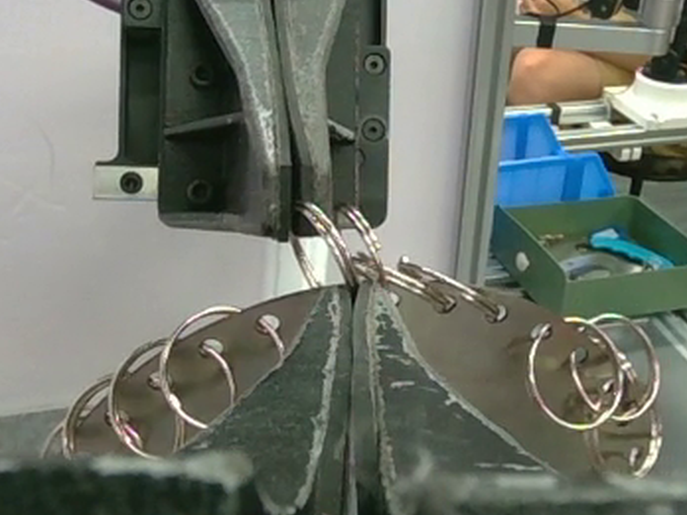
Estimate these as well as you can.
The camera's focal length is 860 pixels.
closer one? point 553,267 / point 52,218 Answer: Point 52,218.
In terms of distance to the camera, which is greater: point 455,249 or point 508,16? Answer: Point 455,249.
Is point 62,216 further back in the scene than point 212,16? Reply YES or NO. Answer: YES.
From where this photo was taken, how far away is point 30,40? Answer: Approximately 71 cm.
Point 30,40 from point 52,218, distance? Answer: Approximately 17 cm.
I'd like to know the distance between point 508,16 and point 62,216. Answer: Approximately 45 cm.
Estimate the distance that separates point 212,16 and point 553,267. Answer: Approximately 79 cm.
